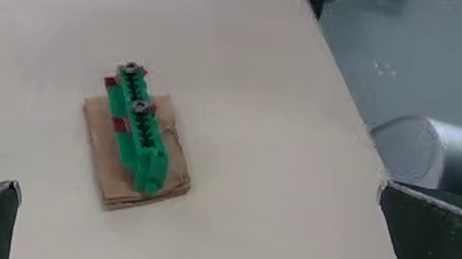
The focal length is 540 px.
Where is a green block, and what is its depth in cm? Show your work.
Pixel: (142, 153)
Edge pixels: (114, 135), (156, 123)
Size in the image = √((156 - 114)² + (135 - 123)²) = 44 px
Real size ≈ 1.3 cm
Distance from the camera = focal length × real size / size in the image = 540 × 1.3 / 44 = 16.0 cm
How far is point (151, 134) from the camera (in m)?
0.161
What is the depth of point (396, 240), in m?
0.096
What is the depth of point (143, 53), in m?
0.220
